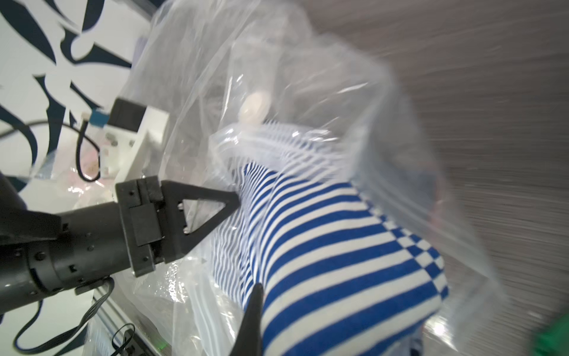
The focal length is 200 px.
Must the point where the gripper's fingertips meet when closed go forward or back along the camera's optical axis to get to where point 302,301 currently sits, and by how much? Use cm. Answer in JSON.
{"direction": "back", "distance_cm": 3.0}

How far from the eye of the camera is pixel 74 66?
0.475 meters

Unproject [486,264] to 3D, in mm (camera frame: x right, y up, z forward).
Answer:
(176, -68, 168)

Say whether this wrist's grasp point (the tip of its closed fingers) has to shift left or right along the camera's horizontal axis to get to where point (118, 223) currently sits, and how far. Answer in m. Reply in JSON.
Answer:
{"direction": "left", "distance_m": 0.124}

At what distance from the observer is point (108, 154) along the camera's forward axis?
7.21 inches

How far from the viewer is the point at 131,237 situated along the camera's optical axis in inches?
5.57

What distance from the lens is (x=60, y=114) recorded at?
1.549 ft

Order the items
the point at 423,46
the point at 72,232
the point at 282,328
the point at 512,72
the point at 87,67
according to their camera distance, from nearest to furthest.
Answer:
the point at 282,328
the point at 72,232
the point at 512,72
the point at 423,46
the point at 87,67

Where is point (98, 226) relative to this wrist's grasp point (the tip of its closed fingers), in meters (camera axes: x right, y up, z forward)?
(-0.136, 0.017, 0.055)

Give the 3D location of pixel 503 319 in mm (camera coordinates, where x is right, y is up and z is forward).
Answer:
(181, -106, 160)

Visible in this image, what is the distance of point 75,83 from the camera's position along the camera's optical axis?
1.576ft

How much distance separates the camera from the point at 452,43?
0.192 meters

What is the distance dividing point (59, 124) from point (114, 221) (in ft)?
1.723

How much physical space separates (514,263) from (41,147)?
80.2 centimetres

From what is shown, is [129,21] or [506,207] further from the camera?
[129,21]

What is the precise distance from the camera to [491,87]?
0.175m

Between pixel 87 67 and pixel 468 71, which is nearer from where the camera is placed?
pixel 468 71

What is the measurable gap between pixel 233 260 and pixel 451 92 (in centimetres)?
26.4

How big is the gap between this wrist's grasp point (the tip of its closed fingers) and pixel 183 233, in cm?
11.1

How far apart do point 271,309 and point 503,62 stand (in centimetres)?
26.1

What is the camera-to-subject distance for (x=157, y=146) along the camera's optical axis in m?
0.193

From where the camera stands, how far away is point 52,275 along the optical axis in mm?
135

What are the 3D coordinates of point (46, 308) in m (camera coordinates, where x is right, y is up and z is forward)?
(-0.585, -0.305, 0.501)

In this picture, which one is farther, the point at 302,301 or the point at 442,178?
the point at 442,178

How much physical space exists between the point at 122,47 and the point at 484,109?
0.744 meters

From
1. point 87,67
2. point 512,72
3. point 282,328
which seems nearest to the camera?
point 282,328

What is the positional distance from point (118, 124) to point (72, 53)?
502mm
